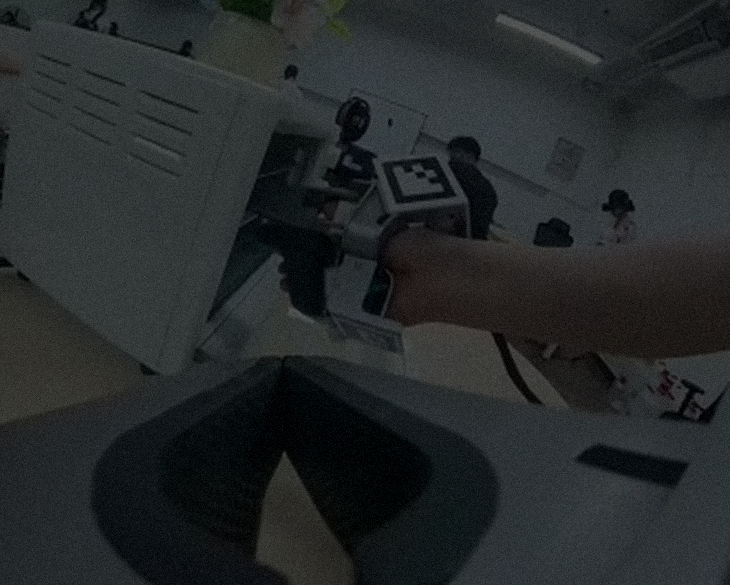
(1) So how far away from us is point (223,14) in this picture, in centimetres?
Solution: approx. 25.6 cm
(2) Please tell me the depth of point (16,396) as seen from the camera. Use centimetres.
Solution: approx. 17.5 cm
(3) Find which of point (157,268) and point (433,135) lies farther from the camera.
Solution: point (433,135)
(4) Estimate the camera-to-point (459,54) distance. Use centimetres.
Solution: approx. 398.1 cm
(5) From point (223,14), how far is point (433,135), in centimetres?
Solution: approx. 475.1 cm
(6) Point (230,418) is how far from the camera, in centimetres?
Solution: approx. 8.5 cm
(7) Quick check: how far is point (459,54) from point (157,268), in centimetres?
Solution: approx. 523.2 cm
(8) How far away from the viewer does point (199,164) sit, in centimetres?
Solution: approx. 18.2 cm
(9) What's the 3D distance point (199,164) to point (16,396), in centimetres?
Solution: approx. 23.6 cm
